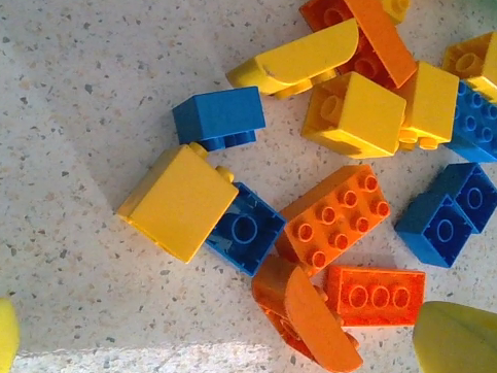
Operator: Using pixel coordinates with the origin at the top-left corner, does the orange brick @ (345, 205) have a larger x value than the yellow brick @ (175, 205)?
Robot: yes
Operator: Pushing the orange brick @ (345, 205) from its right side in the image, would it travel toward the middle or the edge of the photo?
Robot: the middle
